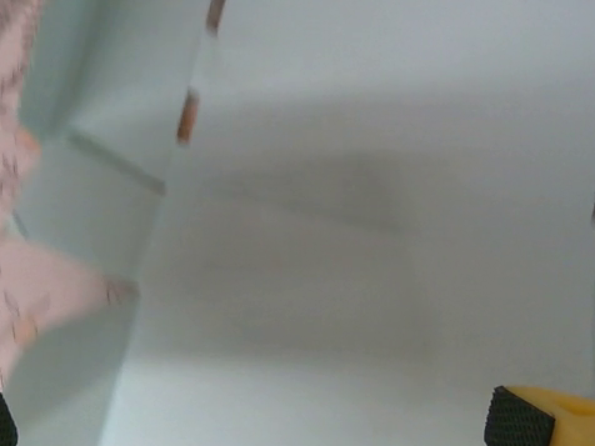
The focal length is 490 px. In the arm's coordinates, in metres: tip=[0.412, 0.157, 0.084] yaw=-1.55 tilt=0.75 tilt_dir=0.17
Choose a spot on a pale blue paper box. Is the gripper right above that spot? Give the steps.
Pale blue paper box: pixel (380, 179)
Where the gripper would land: (279, 398)
Offset right in the picture ≈ 0.039 m
Offset up in the picture ≈ 0.073 m
Picture right, in the arm's axes = (cos(yaw), sin(yaw)) = (cos(-1.55), sin(-1.55)) = (0.021, -1.000)
Picture up, in the arm's axes = (-sin(yaw), cos(yaw)) = (1.000, 0.021)
Move = offset right × picture right + offset up × picture up = 0.039 × (0.021, -1.000) + 0.073 × (1.000, 0.021) = (0.074, -0.037) m
New position = tip + move = (0.412, 0.157) + (0.074, -0.037) = (0.486, 0.120) m
Length of the move = √(0.074² + (-0.037)²) = 0.083 m
Lined up (within 0.02 m)? 0.083 ≥ 0.02, so no
